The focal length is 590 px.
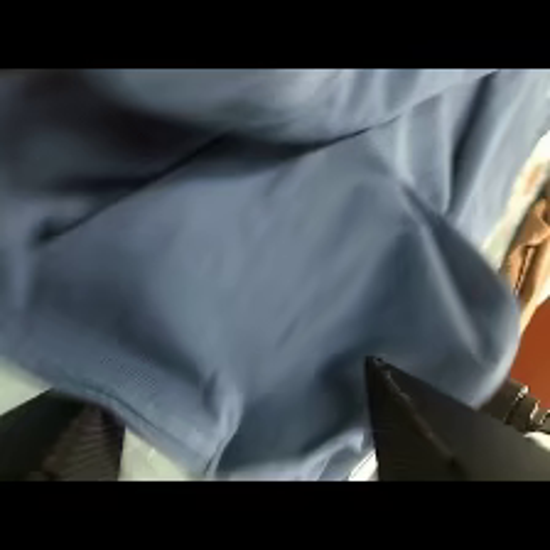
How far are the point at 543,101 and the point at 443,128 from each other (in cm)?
22.8

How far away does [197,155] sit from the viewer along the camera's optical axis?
0.20 m

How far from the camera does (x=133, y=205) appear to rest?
7.38 inches

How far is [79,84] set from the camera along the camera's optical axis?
15.5 centimetres

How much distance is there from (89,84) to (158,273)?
0.07m

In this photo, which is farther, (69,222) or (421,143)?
(421,143)

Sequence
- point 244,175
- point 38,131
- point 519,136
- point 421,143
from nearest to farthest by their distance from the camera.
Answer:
point 38,131, point 244,175, point 421,143, point 519,136

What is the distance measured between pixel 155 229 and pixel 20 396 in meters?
0.07

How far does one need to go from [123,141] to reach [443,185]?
283 millimetres

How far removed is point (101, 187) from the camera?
0.577 ft

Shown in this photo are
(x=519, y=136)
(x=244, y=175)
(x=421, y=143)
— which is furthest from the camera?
(x=519, y=136)

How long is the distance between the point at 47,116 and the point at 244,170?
0.09 meters

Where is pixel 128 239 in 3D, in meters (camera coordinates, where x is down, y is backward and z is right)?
(-0.015, -0.192, -0.041)

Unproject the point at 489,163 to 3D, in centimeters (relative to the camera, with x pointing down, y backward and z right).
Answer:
(-9.7, -47.2, 18.7)

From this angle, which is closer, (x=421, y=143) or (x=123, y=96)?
(x=123, y=96)

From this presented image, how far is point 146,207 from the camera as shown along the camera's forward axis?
0.19 metres

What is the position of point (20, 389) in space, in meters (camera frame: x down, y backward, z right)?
(0.032, -0.182, -0.073)

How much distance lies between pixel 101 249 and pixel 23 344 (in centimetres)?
3.7

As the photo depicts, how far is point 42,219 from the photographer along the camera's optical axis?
164 mm

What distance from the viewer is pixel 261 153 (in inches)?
8.95

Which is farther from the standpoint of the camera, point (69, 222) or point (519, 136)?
point (519, 136)

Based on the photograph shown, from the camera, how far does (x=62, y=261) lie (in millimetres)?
175

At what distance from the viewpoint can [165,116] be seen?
0.18 meters
